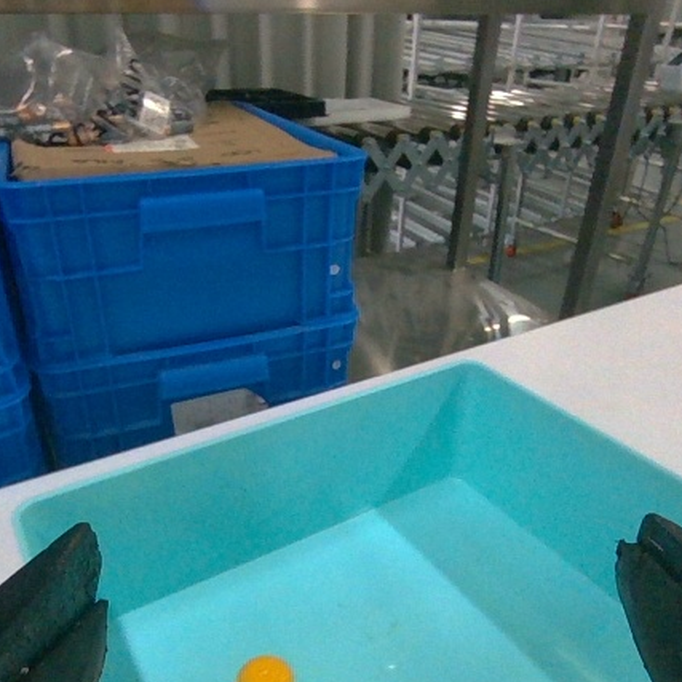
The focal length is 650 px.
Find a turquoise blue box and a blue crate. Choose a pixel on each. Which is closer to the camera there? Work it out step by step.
Turquoise blue box: pixel (409, 537), depth ~ 44.0 cm
Blue crate: pixel (131, 262), depth ~ 53.5 cm
Comparison: 44.0 < 53.5
Answer: turquoise blue box
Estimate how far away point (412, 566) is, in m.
0.42
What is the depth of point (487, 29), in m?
1.33
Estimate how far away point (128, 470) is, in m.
0.35
